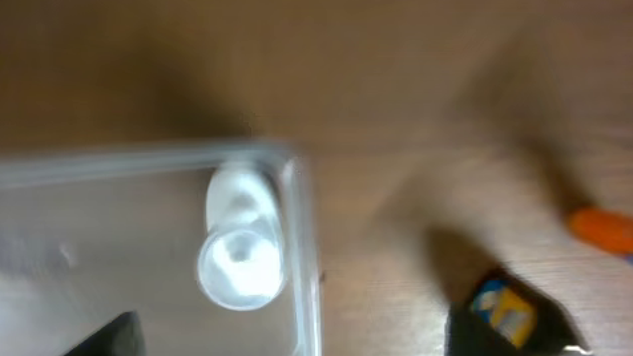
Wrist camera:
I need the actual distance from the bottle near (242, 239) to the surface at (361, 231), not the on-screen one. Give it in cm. Around 15.7 centimetres, point to point.
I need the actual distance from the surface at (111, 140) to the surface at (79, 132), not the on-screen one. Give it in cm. Around 2.2 centimetres, point to point.
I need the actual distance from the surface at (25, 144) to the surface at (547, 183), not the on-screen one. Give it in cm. Around 35.1 centimetres, point to point.
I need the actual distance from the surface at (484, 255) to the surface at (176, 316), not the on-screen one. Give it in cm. Around 21.9 centimetres, point to point.
